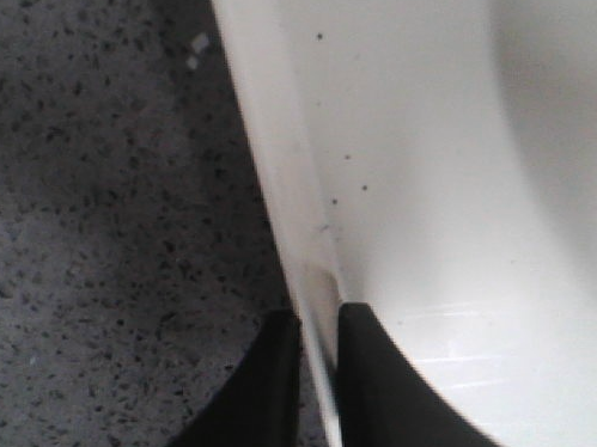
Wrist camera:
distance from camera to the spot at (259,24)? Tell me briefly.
Depth: 11.9 centimeters.
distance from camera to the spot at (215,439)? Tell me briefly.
Depth: 7.2 centimeters.
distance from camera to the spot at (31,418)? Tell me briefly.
Depth: 15.5 centimeters.
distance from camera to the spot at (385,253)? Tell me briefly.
Depth: 12.9 centimeters.
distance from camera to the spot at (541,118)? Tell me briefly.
Depth: 11.8 centimeters.
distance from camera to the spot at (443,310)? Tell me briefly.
Depth: 13.1 centimeters.
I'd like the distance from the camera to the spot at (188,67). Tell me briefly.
12.7 centimeters from the camera.
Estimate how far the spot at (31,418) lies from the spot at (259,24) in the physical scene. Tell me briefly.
Close to 11.4 centimeters.
